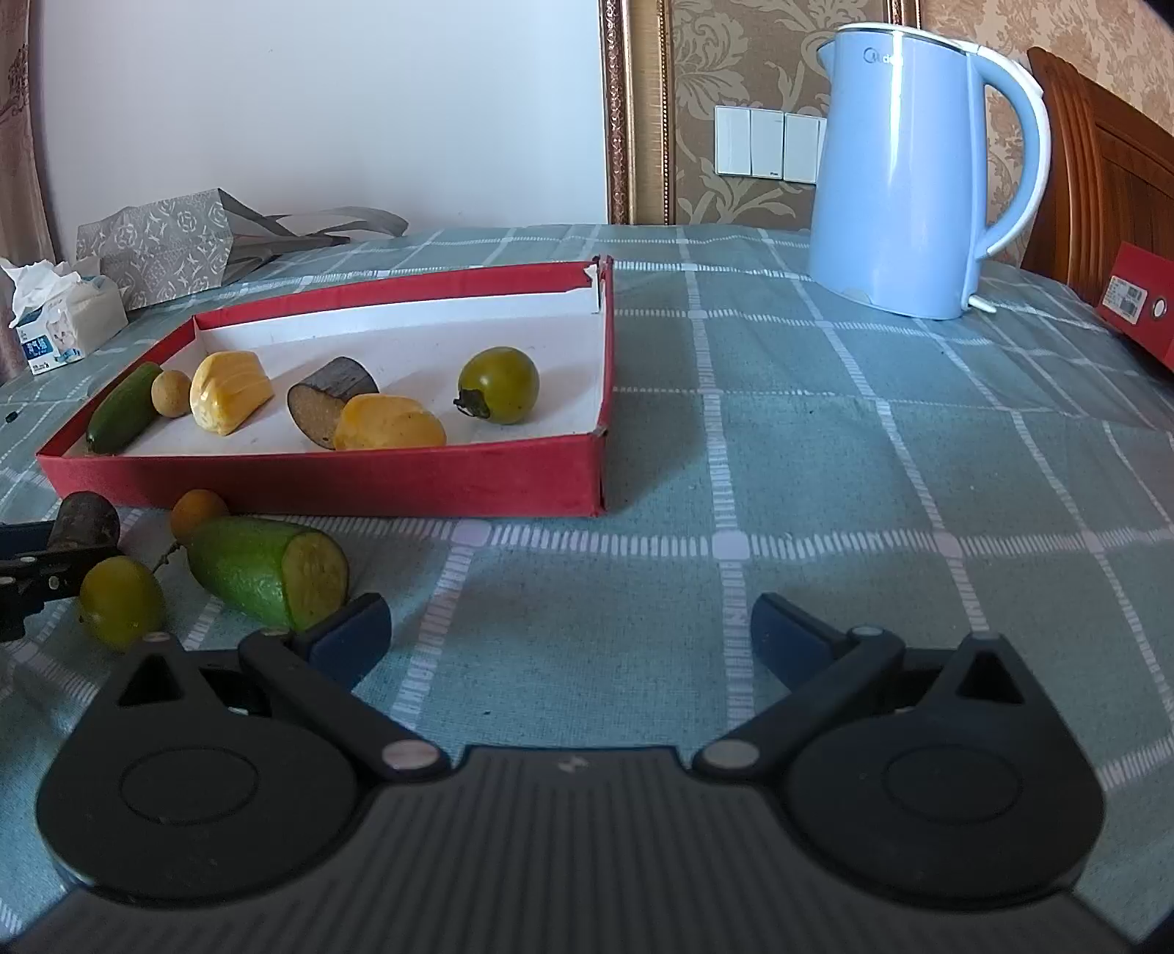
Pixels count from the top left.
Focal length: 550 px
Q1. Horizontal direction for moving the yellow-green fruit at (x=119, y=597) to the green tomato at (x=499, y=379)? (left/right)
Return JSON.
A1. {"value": "right"}

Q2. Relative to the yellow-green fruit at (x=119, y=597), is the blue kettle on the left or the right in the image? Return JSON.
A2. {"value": "right"}

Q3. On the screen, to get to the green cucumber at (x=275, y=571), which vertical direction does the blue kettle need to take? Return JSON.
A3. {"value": "down"}

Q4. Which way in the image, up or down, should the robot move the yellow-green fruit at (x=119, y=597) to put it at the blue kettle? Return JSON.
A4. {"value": "up"}

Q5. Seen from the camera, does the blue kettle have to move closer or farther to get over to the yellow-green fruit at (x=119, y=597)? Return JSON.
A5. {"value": "closer"}

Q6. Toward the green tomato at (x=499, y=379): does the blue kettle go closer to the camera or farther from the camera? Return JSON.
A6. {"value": "closer"}

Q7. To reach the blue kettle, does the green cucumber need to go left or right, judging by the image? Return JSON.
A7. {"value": "right"}

